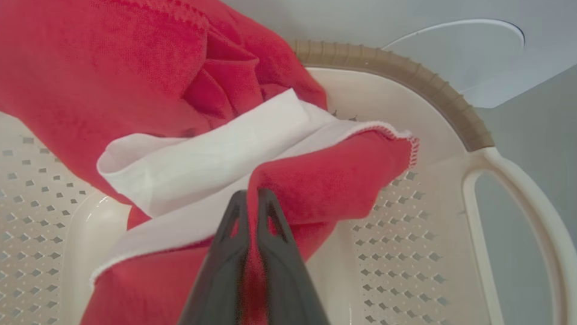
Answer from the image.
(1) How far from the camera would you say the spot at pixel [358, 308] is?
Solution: About 18.5 cm
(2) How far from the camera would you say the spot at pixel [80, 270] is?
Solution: About 21.8 cm
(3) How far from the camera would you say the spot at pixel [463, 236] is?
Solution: About 12.7 cm
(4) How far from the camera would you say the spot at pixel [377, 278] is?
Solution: About 17.2 cm
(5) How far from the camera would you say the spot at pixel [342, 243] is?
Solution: About 20.1 cm
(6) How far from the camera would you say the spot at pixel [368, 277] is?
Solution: About 17.9 cm
